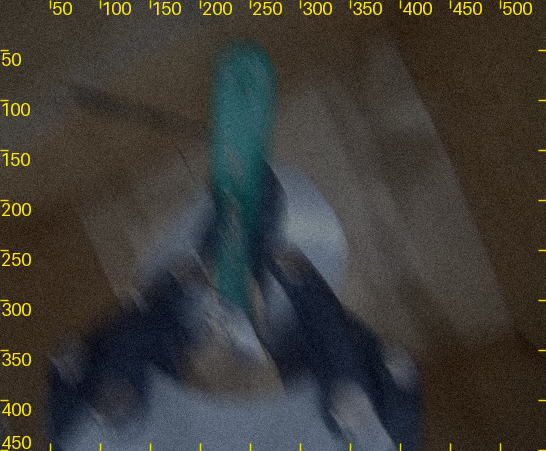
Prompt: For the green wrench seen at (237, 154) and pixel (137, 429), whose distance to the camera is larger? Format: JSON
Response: {"value": "green wrench seen at (237, 154)"}

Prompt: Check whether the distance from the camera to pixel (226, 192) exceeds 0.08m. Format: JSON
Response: {"value": true}

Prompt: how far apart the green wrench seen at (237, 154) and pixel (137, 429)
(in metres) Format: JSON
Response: {"value_m": 0.122}

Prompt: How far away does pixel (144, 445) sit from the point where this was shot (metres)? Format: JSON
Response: {"value_m": 0.076}

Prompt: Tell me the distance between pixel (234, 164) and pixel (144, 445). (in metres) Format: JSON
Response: {"value_m": 0.122}

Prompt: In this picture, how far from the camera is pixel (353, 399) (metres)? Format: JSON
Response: {"value_m": 0.085}

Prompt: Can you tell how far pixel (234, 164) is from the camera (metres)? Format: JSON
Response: {"value_m": 0.163}

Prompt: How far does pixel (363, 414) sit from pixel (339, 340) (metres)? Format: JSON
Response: {"value_m": 0.022}

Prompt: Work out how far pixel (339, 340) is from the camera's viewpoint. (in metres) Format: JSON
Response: {"value_m": 0.100}

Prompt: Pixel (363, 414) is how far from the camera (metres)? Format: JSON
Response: {"value_m": 0.082}

